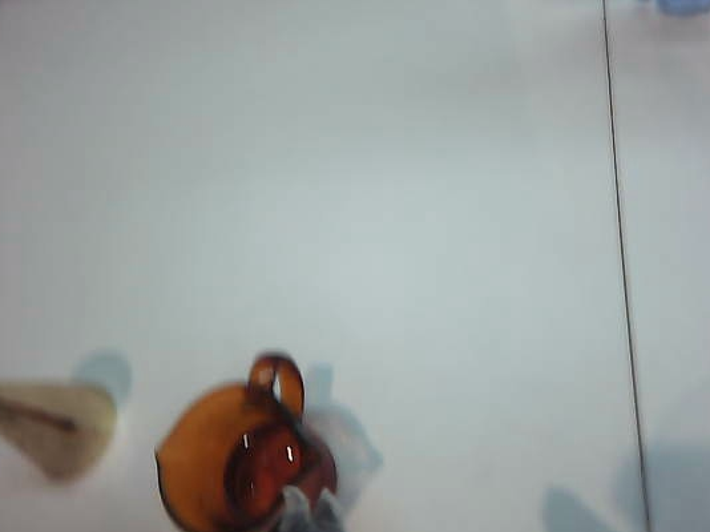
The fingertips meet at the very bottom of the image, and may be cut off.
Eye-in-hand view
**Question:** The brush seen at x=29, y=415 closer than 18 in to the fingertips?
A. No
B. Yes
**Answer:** B. Yes

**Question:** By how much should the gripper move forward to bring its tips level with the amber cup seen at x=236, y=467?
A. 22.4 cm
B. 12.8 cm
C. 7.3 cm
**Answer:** B. 12.8 cm

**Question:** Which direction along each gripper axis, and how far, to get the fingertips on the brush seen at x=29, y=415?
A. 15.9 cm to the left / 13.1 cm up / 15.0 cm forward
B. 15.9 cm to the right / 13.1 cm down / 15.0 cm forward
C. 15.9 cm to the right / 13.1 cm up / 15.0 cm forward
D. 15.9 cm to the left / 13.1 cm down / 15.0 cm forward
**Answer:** D. 15.9 cm to the left / 13.1 cm down / 15.0 cm forward

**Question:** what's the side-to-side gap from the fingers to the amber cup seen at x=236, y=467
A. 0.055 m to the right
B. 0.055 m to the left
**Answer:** B. 0.055 m to the left

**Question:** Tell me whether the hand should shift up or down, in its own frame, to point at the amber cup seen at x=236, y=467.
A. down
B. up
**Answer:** A. down

